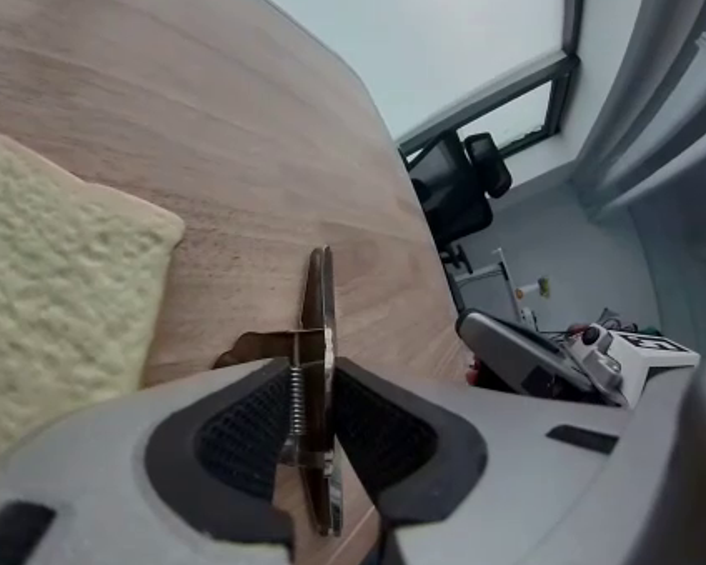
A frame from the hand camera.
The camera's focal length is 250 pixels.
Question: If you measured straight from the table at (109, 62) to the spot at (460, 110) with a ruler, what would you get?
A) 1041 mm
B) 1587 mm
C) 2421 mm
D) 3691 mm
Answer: B

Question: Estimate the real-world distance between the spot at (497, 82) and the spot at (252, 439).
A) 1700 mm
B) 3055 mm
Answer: A

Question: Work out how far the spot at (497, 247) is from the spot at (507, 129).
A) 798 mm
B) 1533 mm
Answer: B

